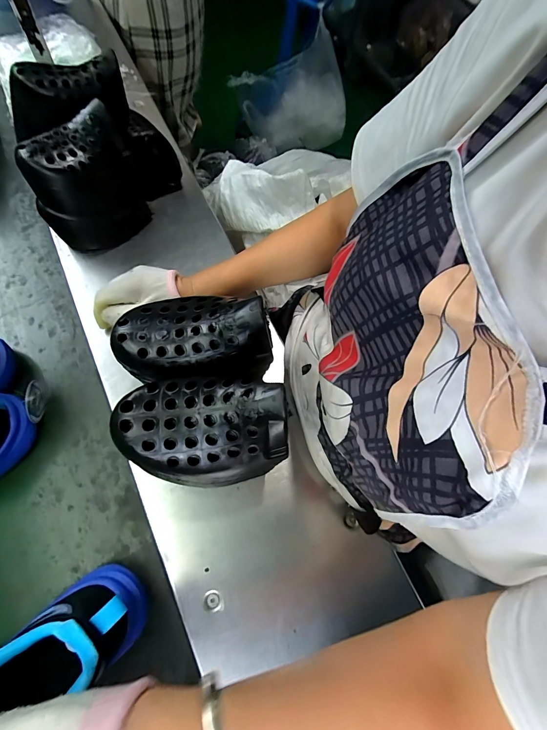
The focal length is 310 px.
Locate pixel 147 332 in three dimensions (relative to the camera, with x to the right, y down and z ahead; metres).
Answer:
(-0.111, -0.029, 0.277)

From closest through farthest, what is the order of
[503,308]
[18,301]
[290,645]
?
1. [503,308]
2. [290,645]
3. [18,301]

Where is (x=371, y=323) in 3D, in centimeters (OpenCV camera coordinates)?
(7.4, -3.2, 23.8)

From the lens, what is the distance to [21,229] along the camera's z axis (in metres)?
0.479

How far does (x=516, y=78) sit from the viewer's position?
165 mm

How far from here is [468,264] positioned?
0.565ft

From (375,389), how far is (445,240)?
0.343ft

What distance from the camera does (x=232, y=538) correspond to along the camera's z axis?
351 millimetres

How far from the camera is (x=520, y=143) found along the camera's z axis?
165 millimetres

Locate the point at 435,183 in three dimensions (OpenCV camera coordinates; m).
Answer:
(0.101, -0.113, 0.195)

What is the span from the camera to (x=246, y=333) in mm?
269

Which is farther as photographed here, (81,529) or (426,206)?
(81,529)

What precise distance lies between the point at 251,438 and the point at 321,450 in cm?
13.7

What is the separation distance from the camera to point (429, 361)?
20.1 cm

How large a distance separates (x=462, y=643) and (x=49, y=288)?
1.937ft

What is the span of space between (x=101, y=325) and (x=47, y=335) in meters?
0.093

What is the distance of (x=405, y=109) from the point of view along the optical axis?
10.17 inches

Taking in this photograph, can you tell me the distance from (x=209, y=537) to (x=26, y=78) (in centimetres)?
56.5

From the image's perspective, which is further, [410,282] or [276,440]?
[276,440]

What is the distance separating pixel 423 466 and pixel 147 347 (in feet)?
0.758

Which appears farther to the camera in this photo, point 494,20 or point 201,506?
point 201,506

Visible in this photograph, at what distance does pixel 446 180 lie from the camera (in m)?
0.189

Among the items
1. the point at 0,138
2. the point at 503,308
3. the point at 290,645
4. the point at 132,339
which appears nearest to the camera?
the point at 503,308
